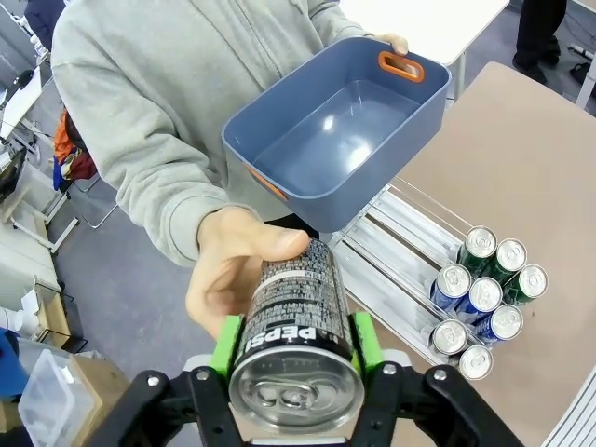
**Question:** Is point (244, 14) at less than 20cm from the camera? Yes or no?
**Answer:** no

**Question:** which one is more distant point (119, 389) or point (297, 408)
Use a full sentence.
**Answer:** Depth comparison of point (119, 389) and point (297, 408): the farther is point (119, 389).

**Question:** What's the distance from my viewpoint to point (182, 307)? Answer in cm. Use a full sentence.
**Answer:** Relative to the camera, point (182, 307) sits at a depth of 173.7cm.

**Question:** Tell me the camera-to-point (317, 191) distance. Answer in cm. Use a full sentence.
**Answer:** The distance between the lens and point (317, 191) is 45.6cm.

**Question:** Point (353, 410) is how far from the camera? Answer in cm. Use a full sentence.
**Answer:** Measured from the camera, point (353, 410) is 11.0cm away.

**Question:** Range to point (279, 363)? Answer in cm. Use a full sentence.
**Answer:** Point (279, 363) is at a depth of 10.3cm.

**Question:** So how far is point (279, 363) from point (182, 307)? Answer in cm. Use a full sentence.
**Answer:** distance from point (279, 363) to point (182, 307) is roughly 180.2cm

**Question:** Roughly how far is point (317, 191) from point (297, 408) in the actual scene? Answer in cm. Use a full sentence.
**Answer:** The 3D distance between point (317, 191) and point (297, 408) comes to 36.5cm.

